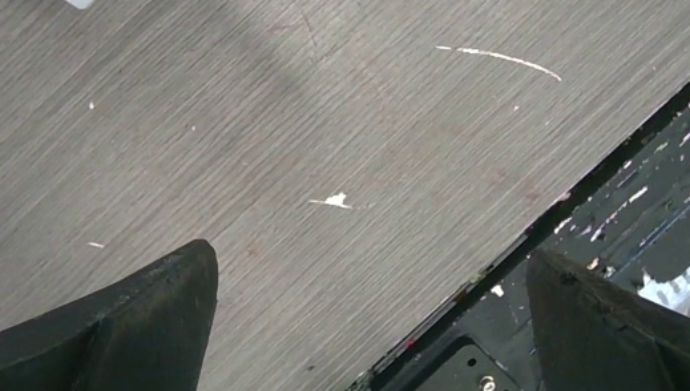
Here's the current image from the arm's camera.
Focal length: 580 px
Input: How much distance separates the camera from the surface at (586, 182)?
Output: Around 35.5 centimetres.
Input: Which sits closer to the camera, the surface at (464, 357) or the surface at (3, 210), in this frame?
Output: It looks like the surface at (3, 210) is nearer.
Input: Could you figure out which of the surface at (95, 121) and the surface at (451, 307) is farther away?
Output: The surface at (451, 307) is further away.
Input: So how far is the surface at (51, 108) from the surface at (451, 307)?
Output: roughly 24.4 centimetres
